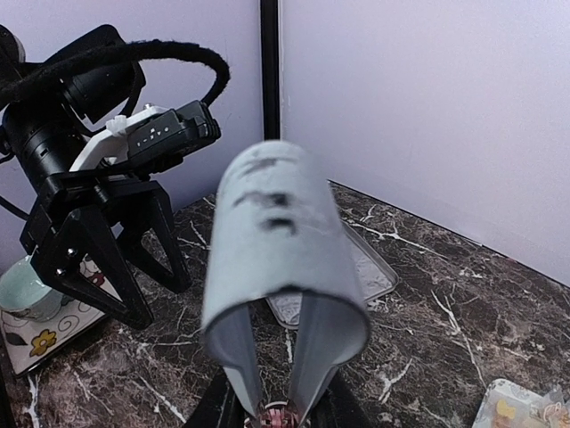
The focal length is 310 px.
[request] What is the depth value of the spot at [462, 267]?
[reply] Approx. 17.0 in.
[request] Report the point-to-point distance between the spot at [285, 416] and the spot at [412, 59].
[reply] Approx. 22.1 in.
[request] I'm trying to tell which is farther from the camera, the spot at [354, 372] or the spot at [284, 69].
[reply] The spot at [284, 69].
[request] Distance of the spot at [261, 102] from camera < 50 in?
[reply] Yes.
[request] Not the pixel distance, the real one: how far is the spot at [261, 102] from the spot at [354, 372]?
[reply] Approx. 24.2 in.
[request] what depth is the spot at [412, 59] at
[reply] Approx. 17.9 in.
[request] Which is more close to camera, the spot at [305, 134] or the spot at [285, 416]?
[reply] The spot at [285, 416].
